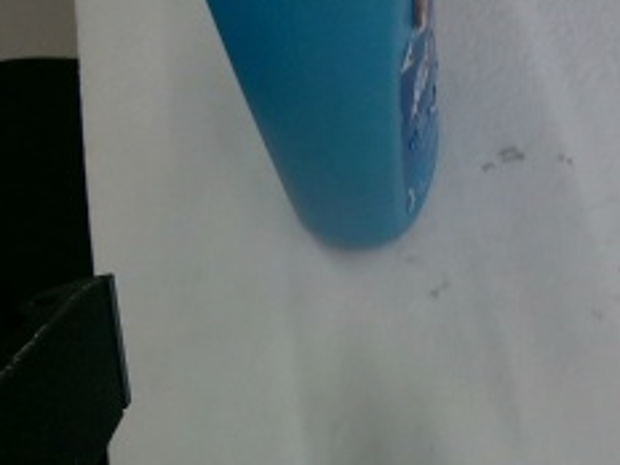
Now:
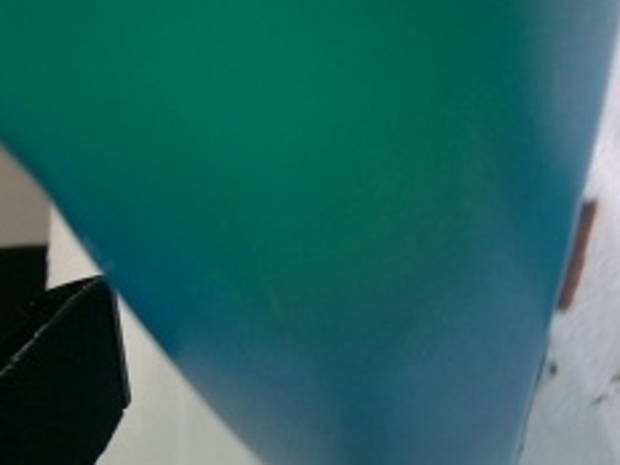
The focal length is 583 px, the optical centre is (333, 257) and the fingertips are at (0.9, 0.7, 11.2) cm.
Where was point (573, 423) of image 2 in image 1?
[466, 179]
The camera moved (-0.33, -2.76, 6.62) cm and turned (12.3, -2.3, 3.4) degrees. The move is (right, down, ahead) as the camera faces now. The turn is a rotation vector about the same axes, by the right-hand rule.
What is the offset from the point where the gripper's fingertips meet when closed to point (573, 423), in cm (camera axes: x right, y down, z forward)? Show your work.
Same point in image 1: (466, 179)
Lens distortion: small
With the camera's turn undone = (466, 179) rotated by (-12.3, 2.3, -3.4) degrees = (489, 296)
Shift in y = 296 - 423 = -127 px
Pixels from centre = 296 - 257 = 39 px
Depth = (focal length * move down - pixels from centre * move ahead) / shift = (583 * (-2.76) - 39 * 6.62) / (-127) = (-1609.08 - 258.18) / (-127) = -1867.26 / (-127) = 14.7 cm
Right of the camera = (x - centre x) * depth / focal length = (573 - 333) * 14.7 / 583 = 6.1 cm
Down from the camera = (y - centre y) * depth / focal length = (423 - 257) * 14.7 / 583 = 4.2 cm
From the fingertips = (right, down, depth) - fingertips = (6.1, 4.2, 14.7) - (0.9, 0.7, 11.2) = (5.2, 3.5, 3.5) cm
Would the fingertips close on that exact spot? no
